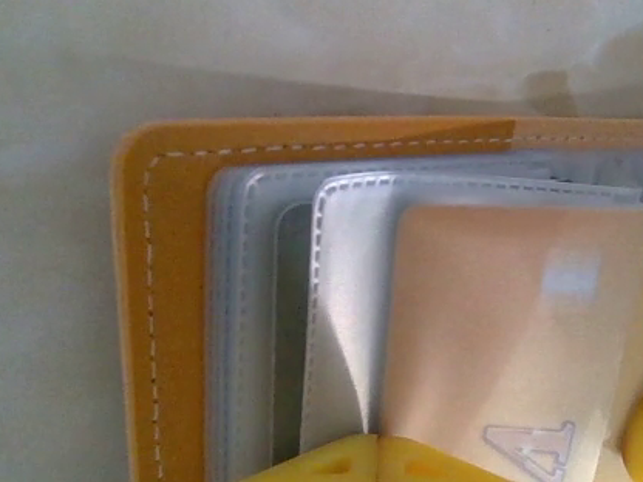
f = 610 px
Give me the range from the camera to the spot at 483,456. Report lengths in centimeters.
About 9.0 cm
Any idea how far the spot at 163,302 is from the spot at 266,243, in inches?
About 0.5 in
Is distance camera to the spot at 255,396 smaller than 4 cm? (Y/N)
N
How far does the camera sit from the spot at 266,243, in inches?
About 2.8 in
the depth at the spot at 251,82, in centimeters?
About 7.6 cm
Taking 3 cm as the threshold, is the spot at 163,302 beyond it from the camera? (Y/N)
Y
